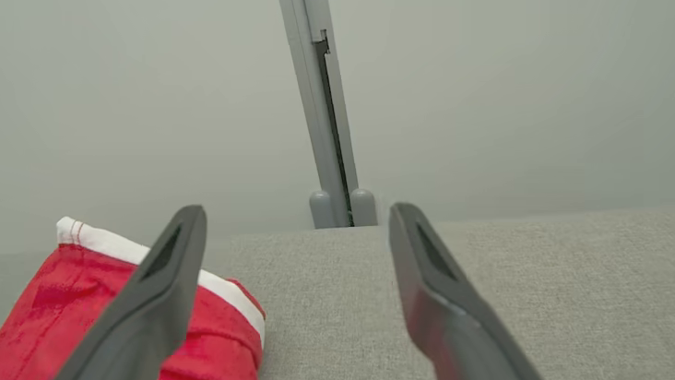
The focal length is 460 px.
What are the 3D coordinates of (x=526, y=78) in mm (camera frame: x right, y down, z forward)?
(254, -150, 634)

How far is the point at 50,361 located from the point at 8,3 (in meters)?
0.68

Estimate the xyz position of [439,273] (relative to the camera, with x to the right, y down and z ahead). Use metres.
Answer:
(0.018, 0.015, 0.089)

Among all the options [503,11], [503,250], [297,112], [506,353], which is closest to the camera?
[506,353]

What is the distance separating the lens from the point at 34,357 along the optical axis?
0.797 feet

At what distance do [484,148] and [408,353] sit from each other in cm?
46.7

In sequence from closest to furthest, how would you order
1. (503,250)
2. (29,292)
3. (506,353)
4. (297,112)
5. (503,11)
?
(506,353), (29,292), (503,250), (503,11), (297,112)

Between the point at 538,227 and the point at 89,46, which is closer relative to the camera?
the point at 538,227

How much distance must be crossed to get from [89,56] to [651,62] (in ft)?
2.64

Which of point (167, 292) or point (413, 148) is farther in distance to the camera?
point (413, 148)

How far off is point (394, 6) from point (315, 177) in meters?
0.29

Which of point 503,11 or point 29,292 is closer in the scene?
point 29,292

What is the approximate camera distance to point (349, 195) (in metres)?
0.76

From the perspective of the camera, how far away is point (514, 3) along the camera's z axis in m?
0.59

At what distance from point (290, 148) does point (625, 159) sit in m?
0.48

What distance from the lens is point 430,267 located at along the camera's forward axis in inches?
3.55

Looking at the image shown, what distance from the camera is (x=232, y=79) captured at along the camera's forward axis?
2.250ft

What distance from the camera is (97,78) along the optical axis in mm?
707

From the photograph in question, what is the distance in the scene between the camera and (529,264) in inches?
13.66

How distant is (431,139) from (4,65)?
72.1 cm

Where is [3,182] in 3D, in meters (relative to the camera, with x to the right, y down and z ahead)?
(-0.656, -0.011, 0.836)

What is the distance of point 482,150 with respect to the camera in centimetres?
69.3

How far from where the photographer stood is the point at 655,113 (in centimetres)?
63.5
